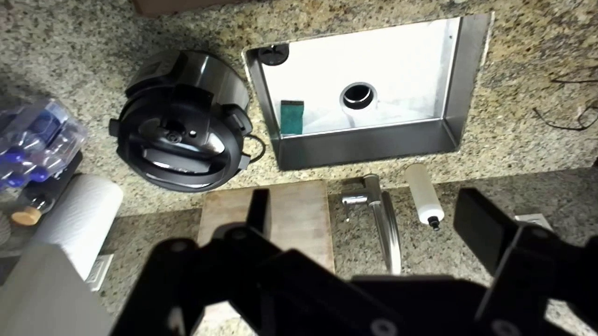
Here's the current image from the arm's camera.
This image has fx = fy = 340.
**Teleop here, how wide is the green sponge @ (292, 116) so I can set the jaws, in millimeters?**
about 64 mm

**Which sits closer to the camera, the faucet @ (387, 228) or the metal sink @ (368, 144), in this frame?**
the faucet

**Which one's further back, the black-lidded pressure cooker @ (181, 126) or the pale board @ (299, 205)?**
the pale board

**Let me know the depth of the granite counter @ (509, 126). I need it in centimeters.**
about 89.4 cm

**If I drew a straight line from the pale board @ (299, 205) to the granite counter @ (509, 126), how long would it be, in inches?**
about 23.3 in

